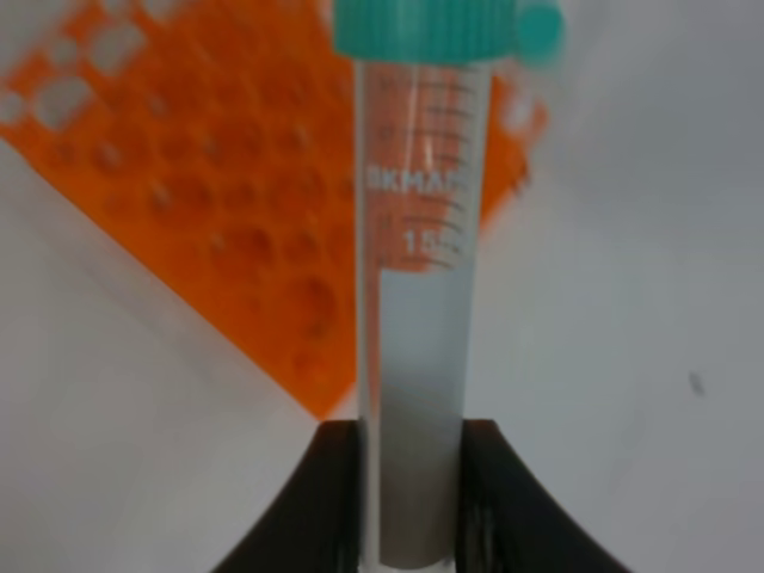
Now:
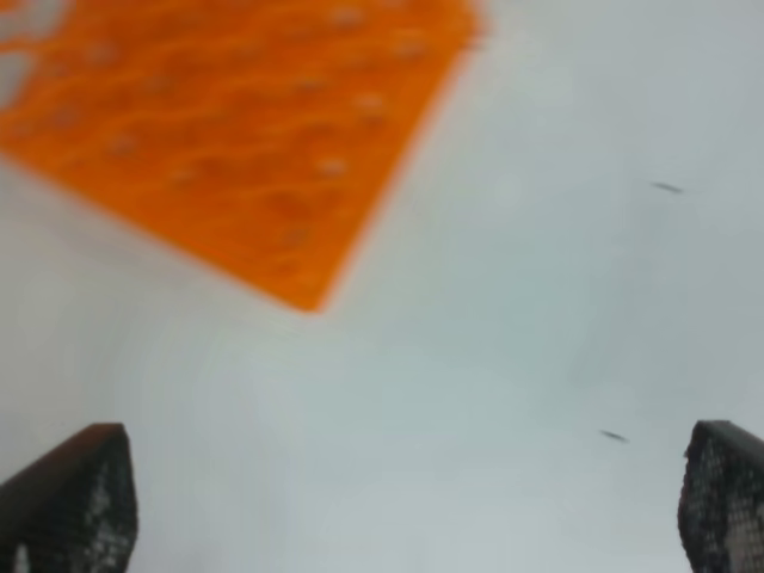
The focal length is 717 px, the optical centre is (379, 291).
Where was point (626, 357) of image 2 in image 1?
[625, 538]
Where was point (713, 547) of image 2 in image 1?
on the gripper
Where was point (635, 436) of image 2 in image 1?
out of view
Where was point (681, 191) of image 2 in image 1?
[709, 379]
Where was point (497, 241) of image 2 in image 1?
[515, 380]
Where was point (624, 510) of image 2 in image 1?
out of view
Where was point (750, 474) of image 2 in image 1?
on the gripper
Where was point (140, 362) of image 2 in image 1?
[113, 411]
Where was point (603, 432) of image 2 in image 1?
out of view
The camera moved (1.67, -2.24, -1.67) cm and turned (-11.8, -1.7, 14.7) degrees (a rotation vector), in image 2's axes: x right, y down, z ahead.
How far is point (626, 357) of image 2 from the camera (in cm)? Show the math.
Same point in image 1: (625, 538)
Lens distortion: small
Corrected for the turn = (625, 538) rotated by (11.8, 1.7, -14.7) degrees = (674, 315)
Parallax in x = 674 - 626 = 48 px
Pixels from centre = 674 - 379 = 295 px
Depth = (focal length * move right - pixels from centre * move ahead) / parallax = (717 * 1.67 - 295 * (-1.67)) / 48 = (1197.39 - (-492.65)) / 48 = 1690.04 / 48 = 35.2 cm
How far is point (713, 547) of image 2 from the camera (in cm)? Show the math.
Same point in image 1: it moves with the camera, so can't triangulate
Depth ≈ 11.0 cm
